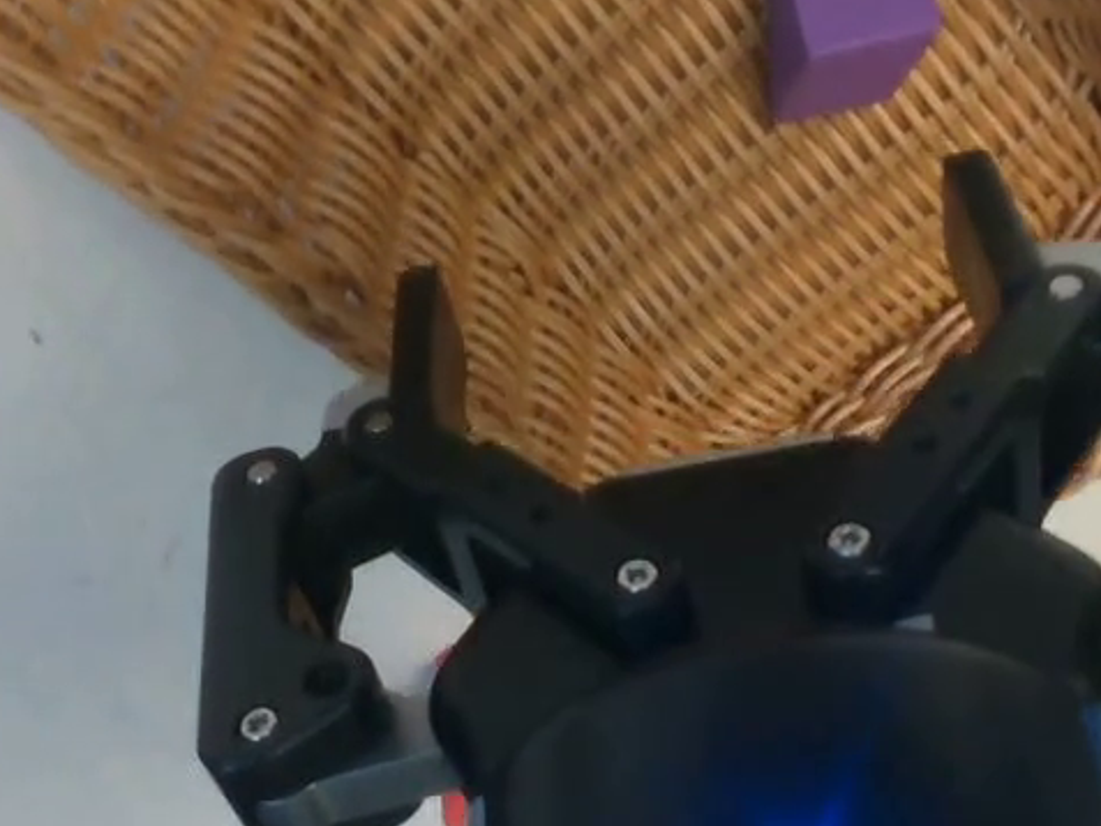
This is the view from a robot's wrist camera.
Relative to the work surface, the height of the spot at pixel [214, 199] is 0.056 m.
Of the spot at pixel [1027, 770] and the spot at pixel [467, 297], the spot at pixel [1027, 770] is higher.
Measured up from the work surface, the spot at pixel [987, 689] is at 0.243 m.
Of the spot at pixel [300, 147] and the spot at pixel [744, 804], the spot at pixel [744, 804] is higher.
